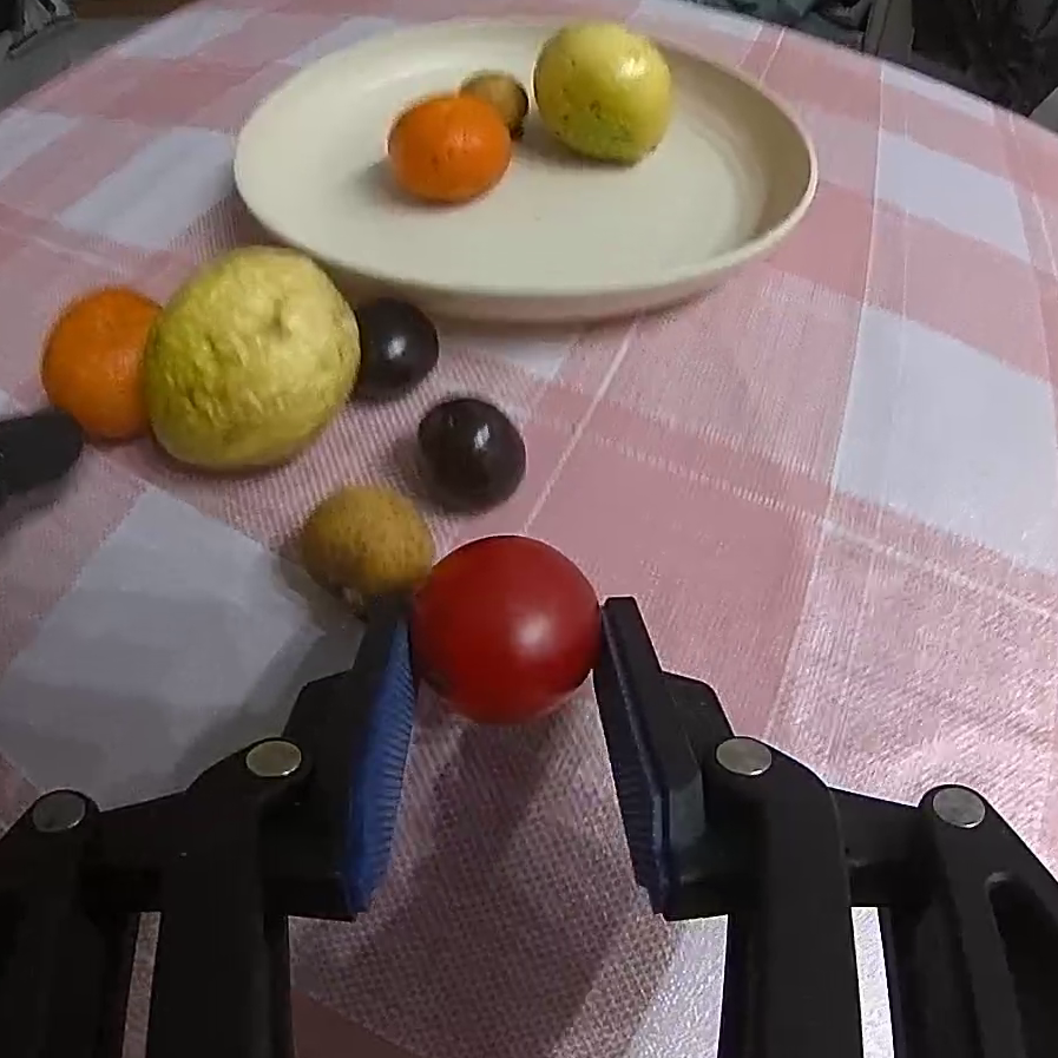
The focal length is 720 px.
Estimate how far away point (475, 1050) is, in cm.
9.0
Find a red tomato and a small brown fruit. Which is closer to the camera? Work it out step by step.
Red tomato: at (498, 610), depth ≈ 10.8 cm
Small brown fruit: at (367, 536), depth ≈ 13.0 cm
Depths: 10.8 < 13.0
Answer: red tomato
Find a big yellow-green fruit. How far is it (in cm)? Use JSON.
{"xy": [249, 357], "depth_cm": 13.5}
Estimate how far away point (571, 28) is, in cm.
21.8
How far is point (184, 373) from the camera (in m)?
0.135
